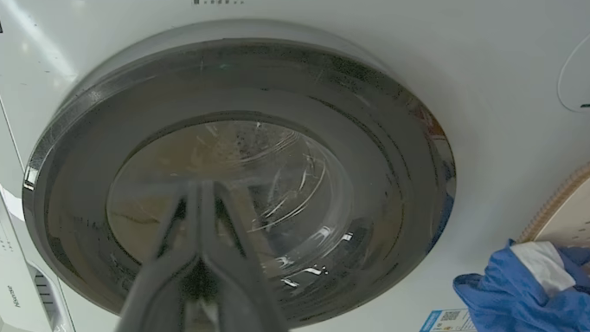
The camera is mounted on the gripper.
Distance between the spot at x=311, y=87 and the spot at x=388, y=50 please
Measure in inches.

Around 4.2 in

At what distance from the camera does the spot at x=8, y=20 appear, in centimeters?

Around 34.0 cm

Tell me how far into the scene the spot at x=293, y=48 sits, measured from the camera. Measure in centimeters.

Around 35.3 cm

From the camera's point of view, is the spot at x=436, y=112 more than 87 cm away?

No

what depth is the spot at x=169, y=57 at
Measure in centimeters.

Around 33.5 cm

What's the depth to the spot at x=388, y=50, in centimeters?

Around 44.4 cm

